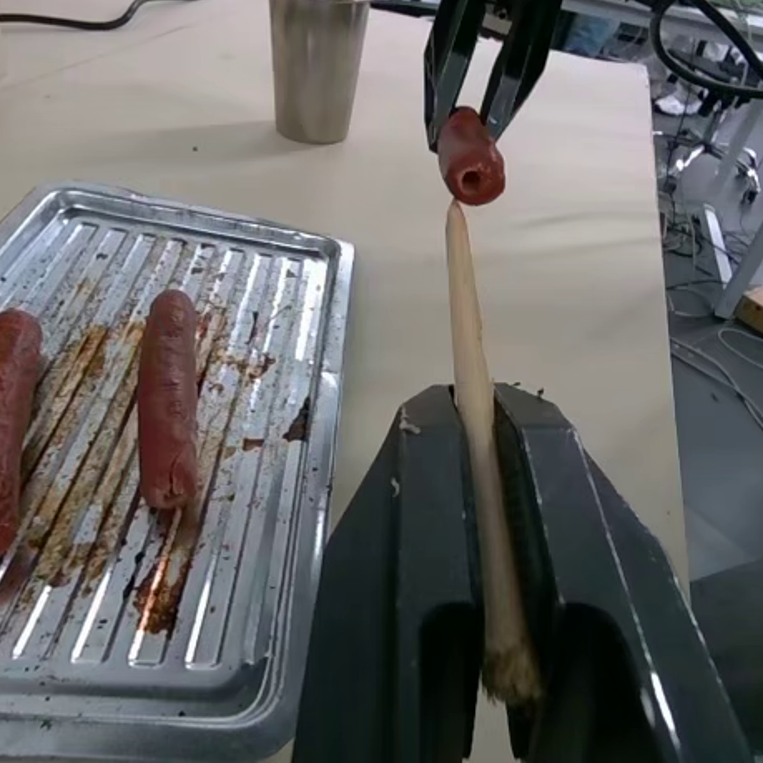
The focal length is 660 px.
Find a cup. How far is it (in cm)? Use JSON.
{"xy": [316, 27], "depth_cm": 37.0}
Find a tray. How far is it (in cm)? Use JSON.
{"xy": [135, 630], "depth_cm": 15.6}
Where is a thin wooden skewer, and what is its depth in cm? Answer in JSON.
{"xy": [509, 672], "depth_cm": 6.2}
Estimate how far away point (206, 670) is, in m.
0.150
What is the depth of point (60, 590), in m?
0.161
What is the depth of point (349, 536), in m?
0.067
